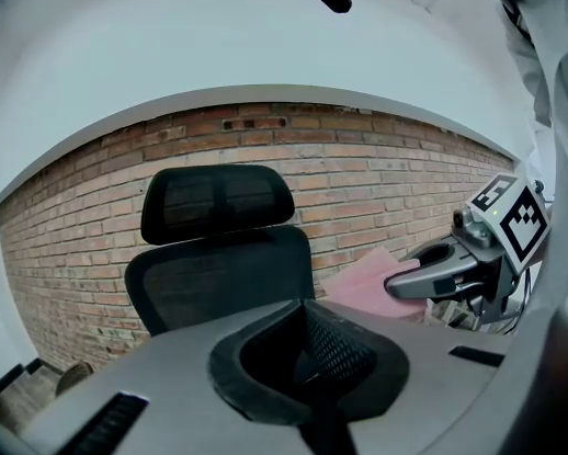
Prompt: Does the spot at x=212, y=174 appear deeper in the image than the spot at x=389, y=227? (yes/no)
Response: No.

Prompt: Is the camera closer to the spot at x=238, y=276 than to the spot at x=364, y=227? (yes/no)
Response: Yes.

Prompt: What's the camera depth reading for the spot at x=374, y=224?
Response: Maybe 634 mm.

Prompt: The spot at x=364, y=80 — depth?
Response: It's roughly 428 mm from the lens.

Prompt: What distance separates the spot at x=322, y=186 from the camera?
Response: 592 mm or so.

